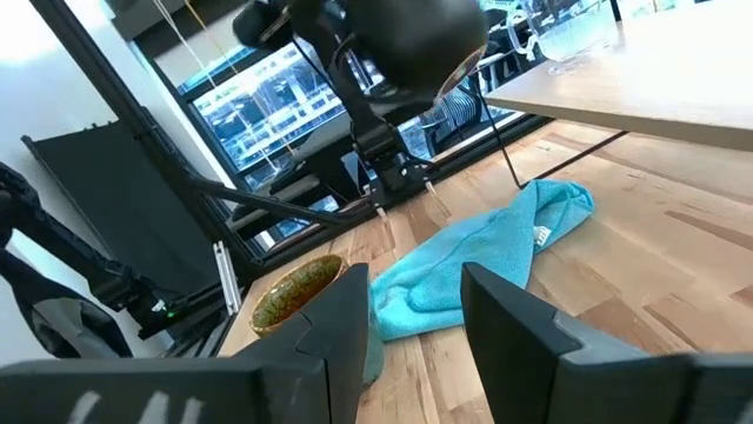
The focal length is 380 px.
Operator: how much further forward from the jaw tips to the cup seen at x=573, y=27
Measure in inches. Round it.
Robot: 15 in
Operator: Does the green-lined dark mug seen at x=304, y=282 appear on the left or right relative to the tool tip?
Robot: left
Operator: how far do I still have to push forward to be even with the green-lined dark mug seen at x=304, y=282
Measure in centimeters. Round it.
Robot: 24 cm
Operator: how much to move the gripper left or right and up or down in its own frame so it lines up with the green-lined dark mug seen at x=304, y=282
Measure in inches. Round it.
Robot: left 4 in, then down 6 in
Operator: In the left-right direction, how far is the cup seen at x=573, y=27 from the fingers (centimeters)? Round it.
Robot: right 20 cm
